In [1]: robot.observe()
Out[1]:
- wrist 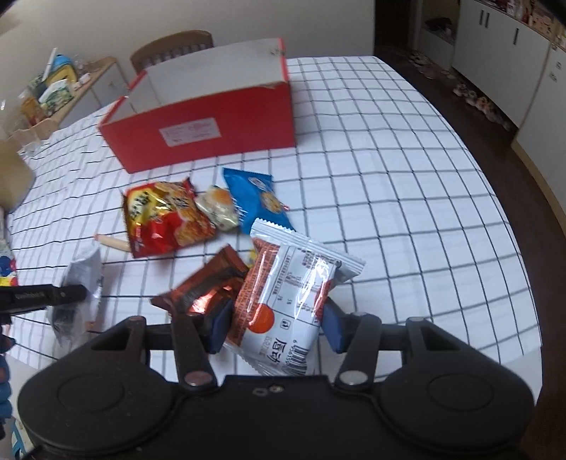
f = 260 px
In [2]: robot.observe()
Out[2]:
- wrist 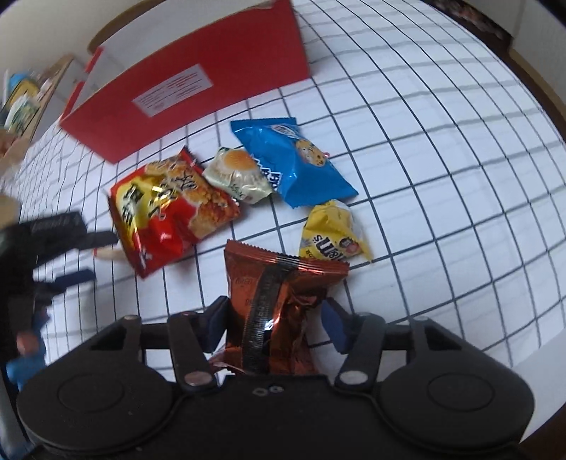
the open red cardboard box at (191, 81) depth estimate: 22.0cm
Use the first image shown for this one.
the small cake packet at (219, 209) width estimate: 3.3cm
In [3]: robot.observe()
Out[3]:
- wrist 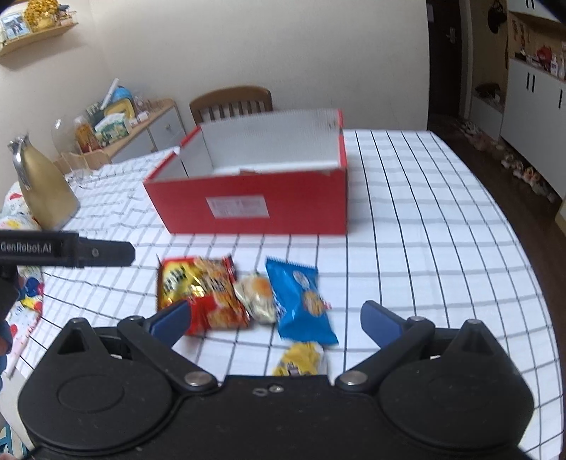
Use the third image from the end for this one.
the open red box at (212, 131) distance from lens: 32.8cm
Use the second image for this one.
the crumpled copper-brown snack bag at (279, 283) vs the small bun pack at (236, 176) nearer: the crumpled copper-brown snack bag
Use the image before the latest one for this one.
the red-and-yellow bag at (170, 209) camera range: 19.3cm
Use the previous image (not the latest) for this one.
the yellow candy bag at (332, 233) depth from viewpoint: 16.4cm
